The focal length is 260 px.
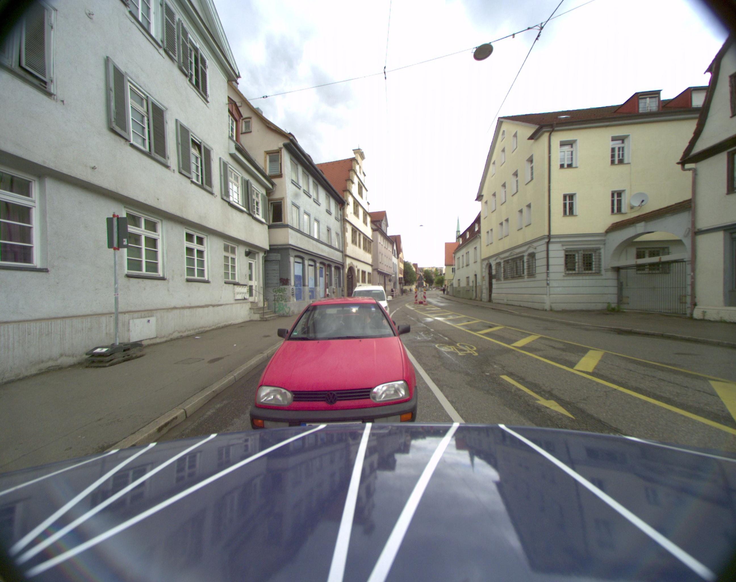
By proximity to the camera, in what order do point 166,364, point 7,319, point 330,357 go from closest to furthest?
point 330,357 < point 7,319 < point 166,364

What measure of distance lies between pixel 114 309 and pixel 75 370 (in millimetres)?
1437

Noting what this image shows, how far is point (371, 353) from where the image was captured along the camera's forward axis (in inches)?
122

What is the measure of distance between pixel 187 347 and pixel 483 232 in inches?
1049

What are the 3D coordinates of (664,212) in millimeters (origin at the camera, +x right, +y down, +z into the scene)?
(13569, -3720, 11884)

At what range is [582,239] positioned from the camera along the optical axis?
599 inches

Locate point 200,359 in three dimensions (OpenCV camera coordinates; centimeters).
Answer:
(-395, 152, 603)

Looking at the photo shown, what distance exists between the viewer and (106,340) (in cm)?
556

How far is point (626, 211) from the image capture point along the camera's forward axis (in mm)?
14812

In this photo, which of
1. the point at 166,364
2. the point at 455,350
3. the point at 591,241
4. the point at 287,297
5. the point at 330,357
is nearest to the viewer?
the point at 330,357

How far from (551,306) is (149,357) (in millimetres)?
18600

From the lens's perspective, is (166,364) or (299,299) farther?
(299,299)

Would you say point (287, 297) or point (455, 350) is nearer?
point (455, 350)

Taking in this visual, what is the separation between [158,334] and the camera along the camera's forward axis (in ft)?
22.7

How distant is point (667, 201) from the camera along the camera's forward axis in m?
14.4

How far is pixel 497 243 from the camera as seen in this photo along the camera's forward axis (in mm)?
22908

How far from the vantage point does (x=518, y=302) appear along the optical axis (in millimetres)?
18984

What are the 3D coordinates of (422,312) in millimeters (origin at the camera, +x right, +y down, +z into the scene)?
(3598, 1260, 17657)

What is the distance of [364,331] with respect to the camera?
4233 millimetres

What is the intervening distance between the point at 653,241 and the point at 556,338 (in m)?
12.4

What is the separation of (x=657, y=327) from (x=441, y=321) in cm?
796

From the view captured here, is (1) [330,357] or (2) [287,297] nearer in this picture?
(1) [330,357]

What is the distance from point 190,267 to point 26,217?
4.00 m
